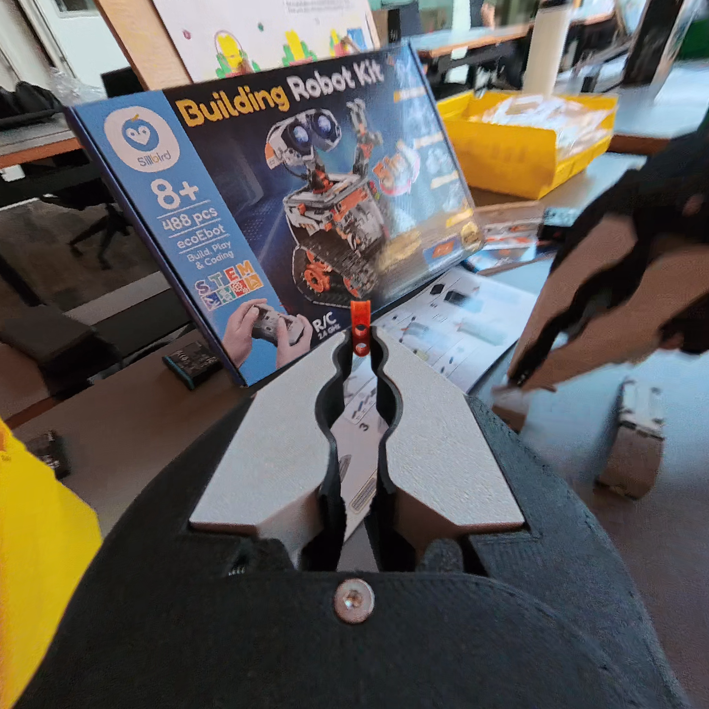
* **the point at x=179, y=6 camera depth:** 12.2 inches.
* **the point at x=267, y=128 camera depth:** 11.5 inches.
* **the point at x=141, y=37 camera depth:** 11.6 inches.
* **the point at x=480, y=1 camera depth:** 142.5 inches.
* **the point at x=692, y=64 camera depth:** 44.1 inches.
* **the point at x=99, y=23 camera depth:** 121.8 inches.
